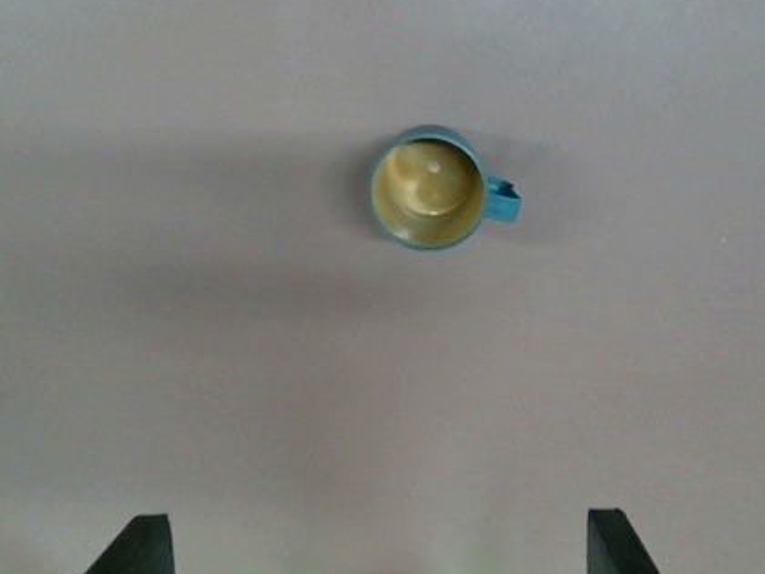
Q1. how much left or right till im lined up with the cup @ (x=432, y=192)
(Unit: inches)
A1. right 0.8

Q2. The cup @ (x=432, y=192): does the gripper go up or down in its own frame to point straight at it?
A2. up

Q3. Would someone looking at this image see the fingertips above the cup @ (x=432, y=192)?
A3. no

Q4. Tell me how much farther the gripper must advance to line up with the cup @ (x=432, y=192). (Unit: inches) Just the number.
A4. 16.4

